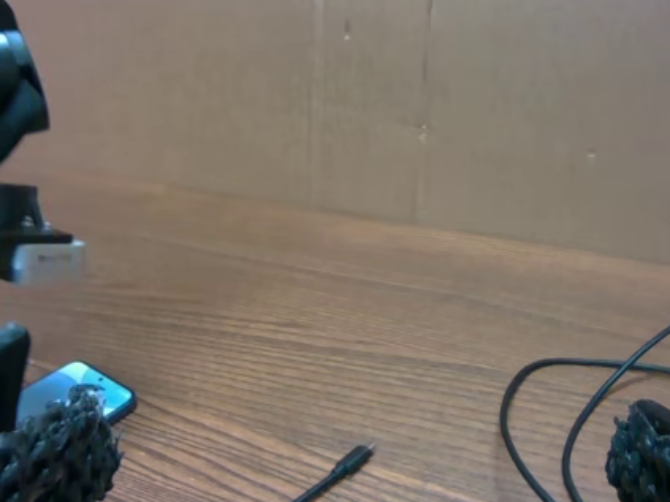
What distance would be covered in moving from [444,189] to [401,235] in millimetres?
77

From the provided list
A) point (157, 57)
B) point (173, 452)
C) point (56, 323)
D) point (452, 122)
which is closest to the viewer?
point (173, 452)

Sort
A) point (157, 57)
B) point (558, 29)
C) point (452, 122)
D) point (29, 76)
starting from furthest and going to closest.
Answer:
point (157, 57) → point (452, 122) → point (558, 29) → point (29, 76)

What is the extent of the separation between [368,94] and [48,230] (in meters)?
0.410

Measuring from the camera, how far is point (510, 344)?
426mm

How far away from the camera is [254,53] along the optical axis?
2.153 ft

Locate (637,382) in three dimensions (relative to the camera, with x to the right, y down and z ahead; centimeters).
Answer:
(23.3, 10.2, 37.9)

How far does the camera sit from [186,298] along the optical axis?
50.1 centimetres

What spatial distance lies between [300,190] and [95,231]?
10.07 inches

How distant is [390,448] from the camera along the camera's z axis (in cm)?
33.1

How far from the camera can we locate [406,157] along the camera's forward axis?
628 millimetres

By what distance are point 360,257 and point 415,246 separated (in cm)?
7.2

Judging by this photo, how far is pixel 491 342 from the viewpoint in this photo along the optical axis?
429 millimetres

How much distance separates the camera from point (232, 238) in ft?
2.044

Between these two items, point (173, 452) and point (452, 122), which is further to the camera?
point (452, 122)

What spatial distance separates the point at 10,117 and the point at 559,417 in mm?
371

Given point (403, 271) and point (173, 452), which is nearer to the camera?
point (173, 452)

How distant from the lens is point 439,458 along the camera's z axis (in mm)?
323

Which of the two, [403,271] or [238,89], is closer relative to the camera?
[403,271]

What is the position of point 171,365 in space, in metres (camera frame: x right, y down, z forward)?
(-0.126, 0.089, 0.413)

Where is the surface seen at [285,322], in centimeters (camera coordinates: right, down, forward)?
(-4.2, 6.3, 46.2)

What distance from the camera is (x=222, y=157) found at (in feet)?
2.415

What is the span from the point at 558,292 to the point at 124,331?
0.408 meters
